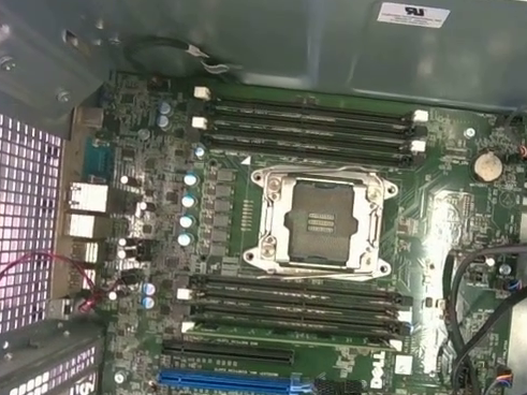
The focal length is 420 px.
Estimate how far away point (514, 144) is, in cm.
30.3
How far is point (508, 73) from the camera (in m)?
0.234
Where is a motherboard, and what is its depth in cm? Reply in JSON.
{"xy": [289, 223], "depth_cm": 29.4}
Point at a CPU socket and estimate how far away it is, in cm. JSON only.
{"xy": [322, 215], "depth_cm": 29.5}
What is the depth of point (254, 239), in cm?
29.6
